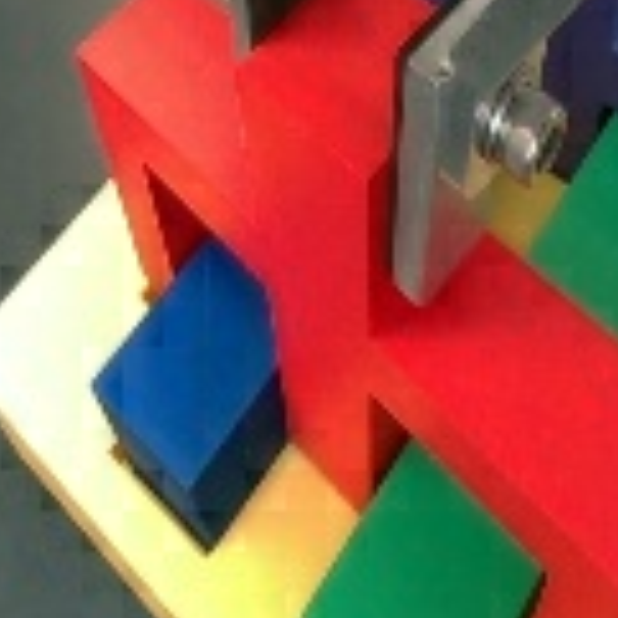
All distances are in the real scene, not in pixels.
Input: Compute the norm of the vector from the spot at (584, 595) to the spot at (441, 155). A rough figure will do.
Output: about 7 cm
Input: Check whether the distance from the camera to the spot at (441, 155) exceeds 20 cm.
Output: no
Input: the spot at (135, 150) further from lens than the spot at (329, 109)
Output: yes
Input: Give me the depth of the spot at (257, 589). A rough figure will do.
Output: about 20 cm
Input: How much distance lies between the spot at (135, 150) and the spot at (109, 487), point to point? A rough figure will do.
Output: about 7 cm
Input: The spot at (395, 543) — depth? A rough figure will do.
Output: about 17 cm
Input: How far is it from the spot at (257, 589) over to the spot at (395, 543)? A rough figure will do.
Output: about 5 cm
